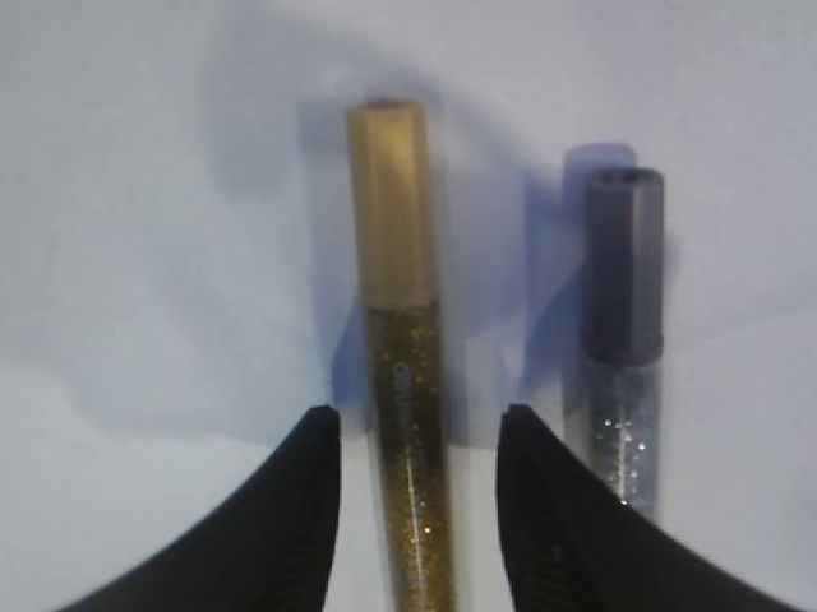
Q1. Does the hand have to go higher or lower in its camera image to point at the gold glue stick at 402,381?
A1. Up.

Q2. offset fingertips→the silver glue stick at 623,320, gripper frame, all three axes
(in cm)
A2. 3cm right, 3cm up and 0cm back.

